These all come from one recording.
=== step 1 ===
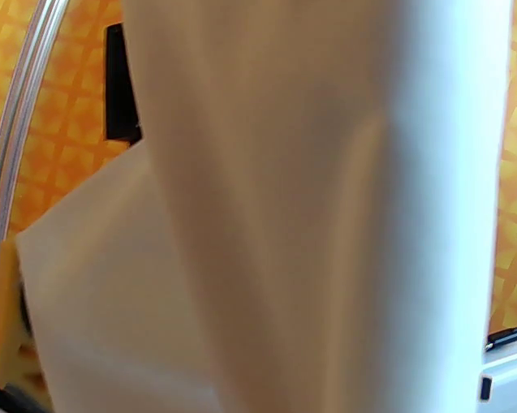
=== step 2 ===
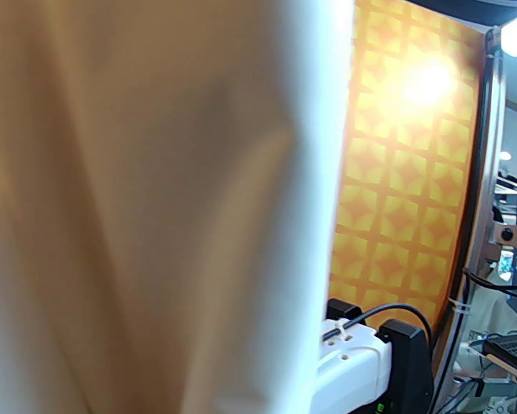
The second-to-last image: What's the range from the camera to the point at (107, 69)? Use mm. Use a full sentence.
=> Seen from the camera, the point at (107, 69) lies at a depth of 180 mm.
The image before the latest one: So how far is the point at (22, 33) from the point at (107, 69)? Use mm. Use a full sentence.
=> The distance of the point at (22, 33) from the point at (107, 69) is about 690 mm.
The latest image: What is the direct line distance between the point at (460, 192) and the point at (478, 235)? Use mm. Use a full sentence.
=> As the crow flies, the point at (460, 192) to the point at (478, 235) is 76 mm.
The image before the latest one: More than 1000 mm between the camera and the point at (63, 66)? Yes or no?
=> No.
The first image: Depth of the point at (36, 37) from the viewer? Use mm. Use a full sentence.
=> The point at (36, 37) appears at a camera distance of 755 mm.
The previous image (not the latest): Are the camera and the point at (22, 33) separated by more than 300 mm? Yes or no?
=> Yes.
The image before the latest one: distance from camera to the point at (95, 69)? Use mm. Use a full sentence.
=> Looking through the camera, the point at (95, 69) is about 764 mm away.
